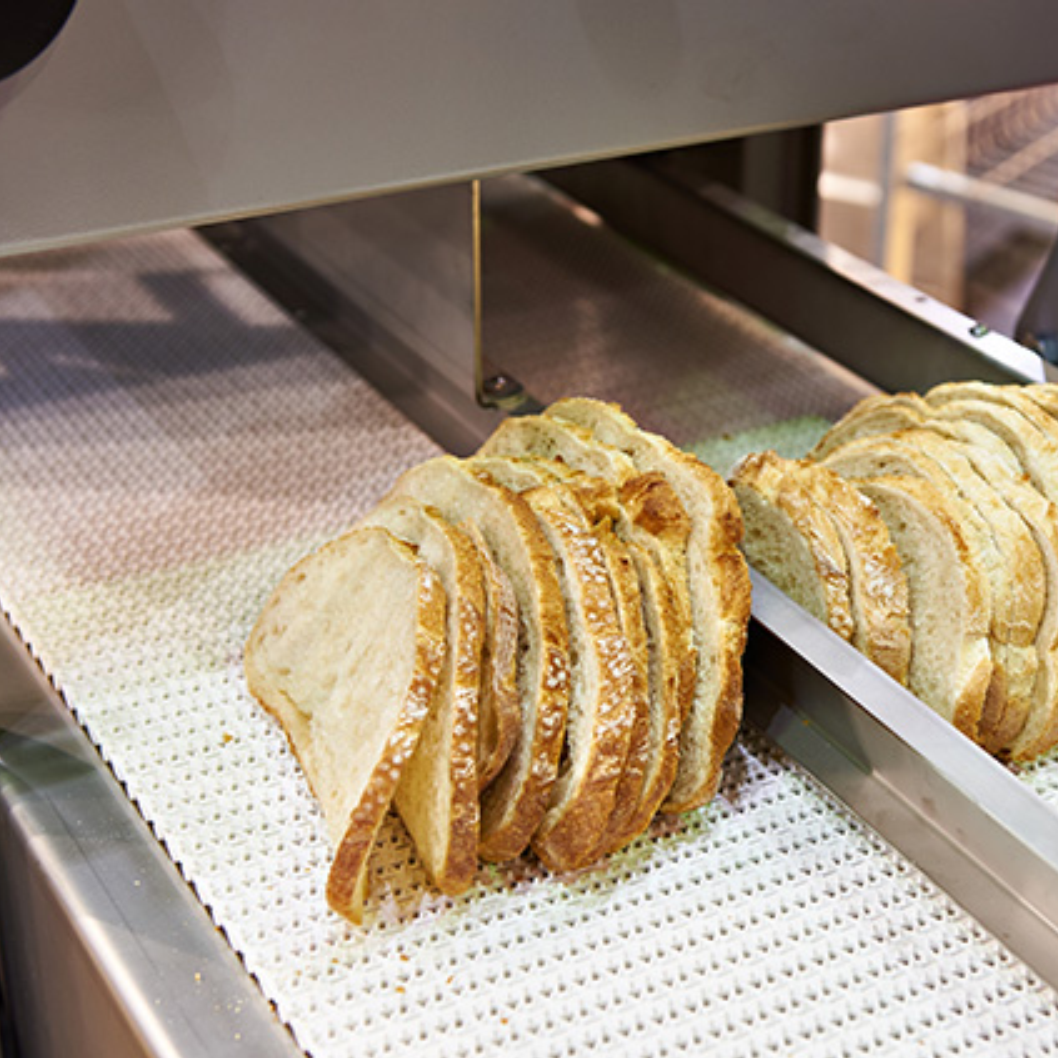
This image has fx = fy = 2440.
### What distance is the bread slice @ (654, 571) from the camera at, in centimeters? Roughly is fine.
Close to 78 cm.

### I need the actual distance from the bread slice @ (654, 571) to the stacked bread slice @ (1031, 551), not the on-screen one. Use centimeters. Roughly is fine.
Straight line: 13 cm.

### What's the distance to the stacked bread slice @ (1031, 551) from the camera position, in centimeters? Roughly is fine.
About 81 cm.

